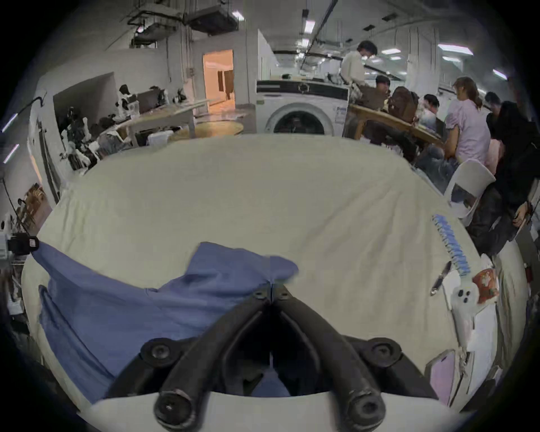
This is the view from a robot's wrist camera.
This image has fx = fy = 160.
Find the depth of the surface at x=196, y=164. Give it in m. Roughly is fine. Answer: From the lens, the surface at x=196, y=164 is about 0.47 meters away.
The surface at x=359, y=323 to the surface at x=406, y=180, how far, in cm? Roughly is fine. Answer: The surface at x=406, y=180 lies at a distance from the surface at x=359, y=323 of about 53 centimeters.
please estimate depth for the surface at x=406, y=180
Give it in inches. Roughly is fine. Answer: The camera sees the surface at x=406, y=180 at a depth of 17 inches.
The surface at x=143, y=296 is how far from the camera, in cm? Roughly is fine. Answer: From the viewpoint of this photo, the surface at x=143, y=296 is 14 centimeters away.
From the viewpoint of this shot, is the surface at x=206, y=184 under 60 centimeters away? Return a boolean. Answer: True
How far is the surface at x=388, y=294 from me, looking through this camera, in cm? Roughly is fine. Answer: The surface at x=388, y=294 appears at a camera distance of 18 centimeters.
